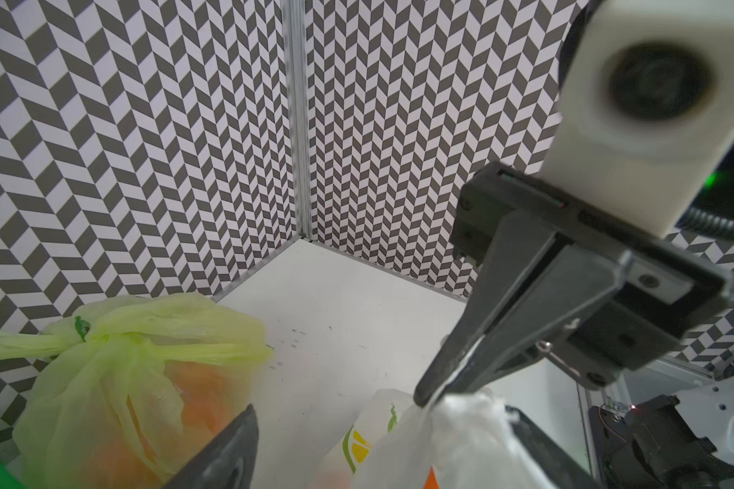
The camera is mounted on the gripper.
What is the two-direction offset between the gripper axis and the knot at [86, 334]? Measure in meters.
Shift 0.271 meters left and 0.091 meters down.

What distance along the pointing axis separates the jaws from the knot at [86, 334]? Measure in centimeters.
14.5 centimeters ahead.

